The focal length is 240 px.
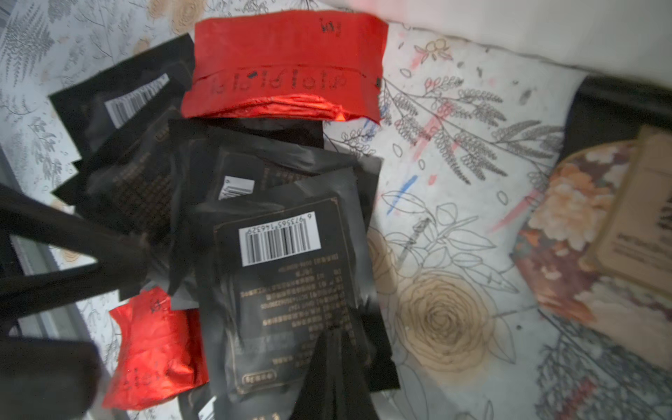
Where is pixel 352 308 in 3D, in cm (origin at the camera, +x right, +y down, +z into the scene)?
(0.8, 3.8, 9.8)

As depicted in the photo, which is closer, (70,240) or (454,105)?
(70,240)

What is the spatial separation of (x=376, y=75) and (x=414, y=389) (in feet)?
0.445

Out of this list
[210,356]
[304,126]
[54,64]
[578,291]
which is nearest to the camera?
[578,291]

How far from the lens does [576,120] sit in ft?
0.293

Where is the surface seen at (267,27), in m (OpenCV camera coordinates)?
(-0.032, -0.084, 0.116)

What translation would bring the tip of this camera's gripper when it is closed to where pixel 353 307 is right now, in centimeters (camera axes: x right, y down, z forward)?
(0.8, -1.3, 0.3)

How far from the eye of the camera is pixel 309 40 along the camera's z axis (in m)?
0.111

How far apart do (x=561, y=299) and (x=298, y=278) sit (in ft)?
0.317

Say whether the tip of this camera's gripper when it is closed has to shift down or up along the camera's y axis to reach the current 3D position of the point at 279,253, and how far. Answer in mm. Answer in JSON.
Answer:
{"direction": "up", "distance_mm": 33}

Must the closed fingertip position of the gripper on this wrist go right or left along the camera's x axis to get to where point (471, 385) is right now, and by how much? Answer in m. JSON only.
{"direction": "right", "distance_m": 0.054}

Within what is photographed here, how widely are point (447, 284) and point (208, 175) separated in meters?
0.124

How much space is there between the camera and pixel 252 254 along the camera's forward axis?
10.5 cm

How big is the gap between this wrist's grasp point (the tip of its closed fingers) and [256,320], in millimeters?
34

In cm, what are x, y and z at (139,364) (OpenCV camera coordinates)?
(-9.8, 7.3, 11.9)

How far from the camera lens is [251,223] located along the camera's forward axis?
4.25 inches

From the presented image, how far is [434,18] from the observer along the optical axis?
9.9 centimetres

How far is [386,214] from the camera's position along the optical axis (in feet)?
0.368

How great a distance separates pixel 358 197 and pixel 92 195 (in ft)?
0.444

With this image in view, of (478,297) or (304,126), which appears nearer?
(478,297)

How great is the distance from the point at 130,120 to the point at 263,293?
113 millimetres

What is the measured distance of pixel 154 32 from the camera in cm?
19.6

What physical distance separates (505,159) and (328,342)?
0.099 metres

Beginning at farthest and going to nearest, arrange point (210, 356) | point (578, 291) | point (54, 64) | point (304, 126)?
point (54, 64) > point (304, 126) > point (210, 356) > point (578, 291)

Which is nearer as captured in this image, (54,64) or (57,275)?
(57,275)

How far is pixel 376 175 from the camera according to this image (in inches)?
4.55

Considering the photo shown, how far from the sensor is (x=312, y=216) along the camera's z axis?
107mm
